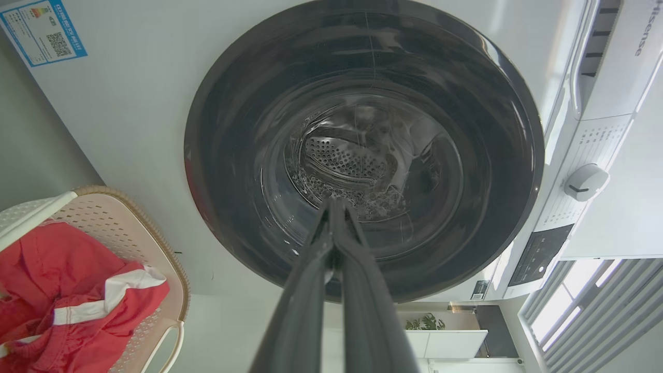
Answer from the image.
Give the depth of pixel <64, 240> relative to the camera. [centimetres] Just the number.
36.3
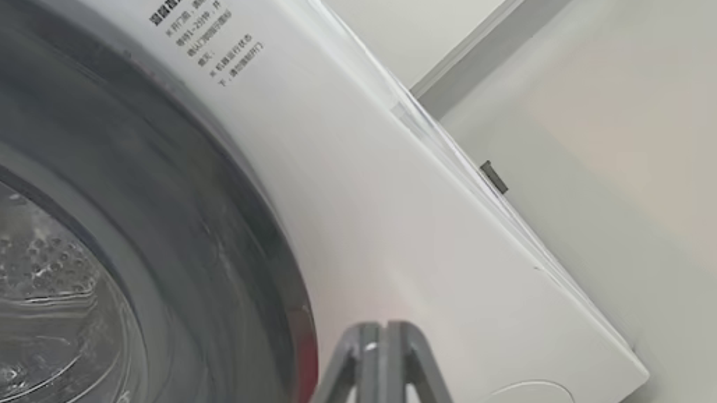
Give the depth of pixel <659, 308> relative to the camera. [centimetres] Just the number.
62.9
